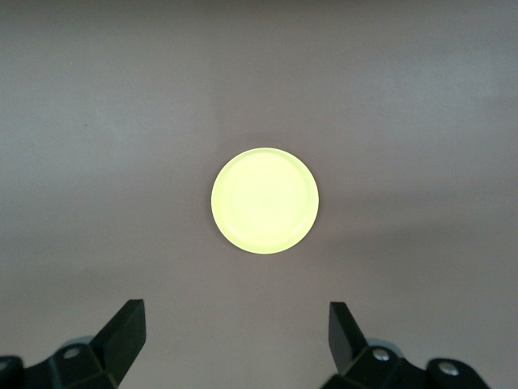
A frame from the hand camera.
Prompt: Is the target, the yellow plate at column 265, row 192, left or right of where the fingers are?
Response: right

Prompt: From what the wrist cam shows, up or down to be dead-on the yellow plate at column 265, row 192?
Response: up

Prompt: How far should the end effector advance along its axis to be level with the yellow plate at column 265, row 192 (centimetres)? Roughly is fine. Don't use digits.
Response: thirty-nine centimetres

